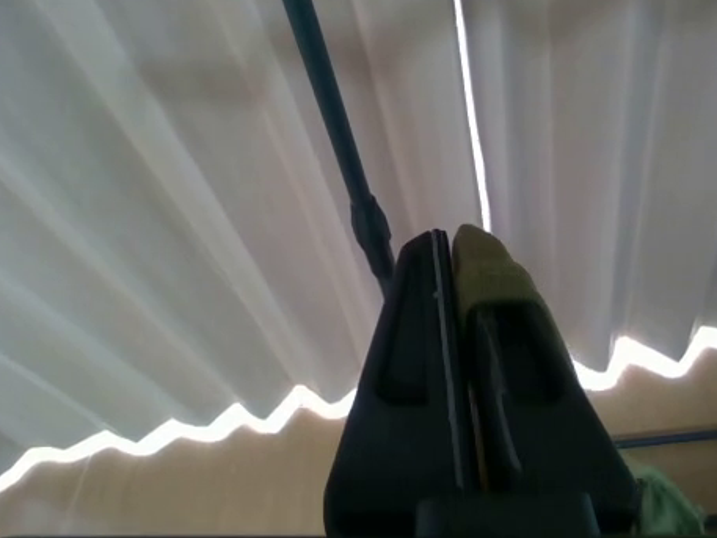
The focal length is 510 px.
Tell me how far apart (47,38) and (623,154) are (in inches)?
29.67

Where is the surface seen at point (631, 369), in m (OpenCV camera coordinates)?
(0.631, 0.233, 1.107)

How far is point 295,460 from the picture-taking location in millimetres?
1201

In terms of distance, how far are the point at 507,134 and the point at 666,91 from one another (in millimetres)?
214

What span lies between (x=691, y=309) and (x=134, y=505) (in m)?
1.318

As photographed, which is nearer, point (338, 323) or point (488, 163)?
point (488, 163)

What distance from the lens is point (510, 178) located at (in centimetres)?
74.9

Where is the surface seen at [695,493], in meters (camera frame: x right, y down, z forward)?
(0.662, 0.442, 0.919)

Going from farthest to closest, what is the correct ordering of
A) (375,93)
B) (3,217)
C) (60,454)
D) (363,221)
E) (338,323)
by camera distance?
(60,454) > (338,323) > (3,217) > (375,93) > (363,221)

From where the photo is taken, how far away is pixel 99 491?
1.288 meters

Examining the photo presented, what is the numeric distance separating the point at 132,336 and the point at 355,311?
451 mm

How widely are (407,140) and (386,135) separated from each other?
0.030 metres

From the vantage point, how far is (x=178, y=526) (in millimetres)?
1180

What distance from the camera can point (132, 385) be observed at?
1.197 m

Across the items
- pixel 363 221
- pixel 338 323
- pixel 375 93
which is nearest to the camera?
pixel 363 221

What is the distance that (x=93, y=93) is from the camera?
66.6cm

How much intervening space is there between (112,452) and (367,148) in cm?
110.9

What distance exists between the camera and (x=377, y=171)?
0.738 m

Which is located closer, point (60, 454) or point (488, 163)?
point (488, 163)

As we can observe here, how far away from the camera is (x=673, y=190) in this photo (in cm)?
75.1

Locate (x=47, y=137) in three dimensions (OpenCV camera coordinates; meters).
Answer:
(-0.410, -0.176, 0.714)

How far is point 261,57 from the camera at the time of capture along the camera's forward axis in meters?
0.605
